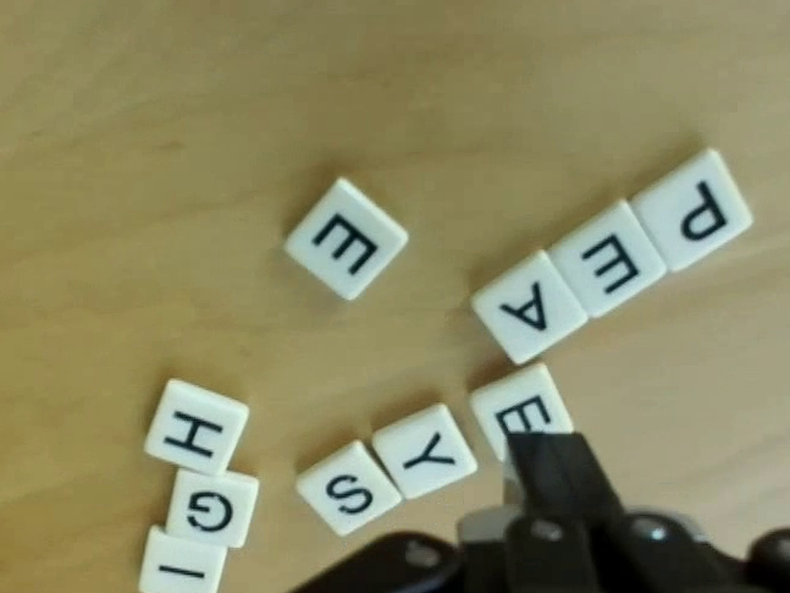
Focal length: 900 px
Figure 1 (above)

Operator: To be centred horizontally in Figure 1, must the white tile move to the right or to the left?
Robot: Left
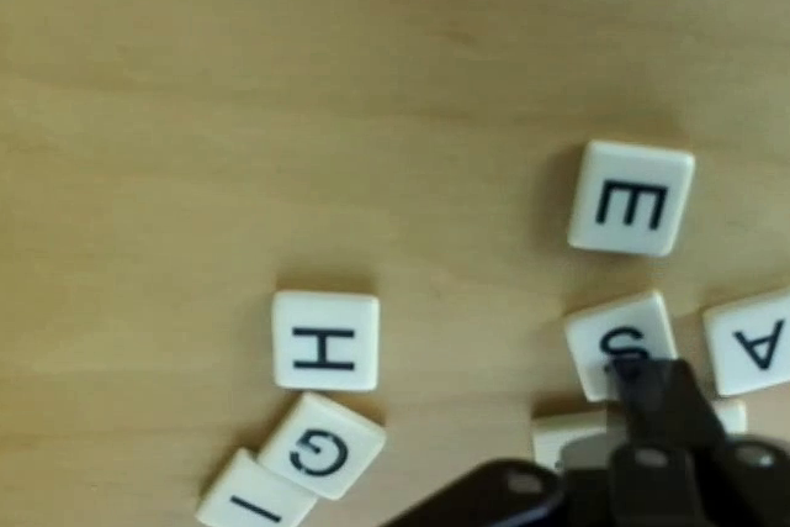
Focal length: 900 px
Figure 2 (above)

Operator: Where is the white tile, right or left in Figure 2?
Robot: Right
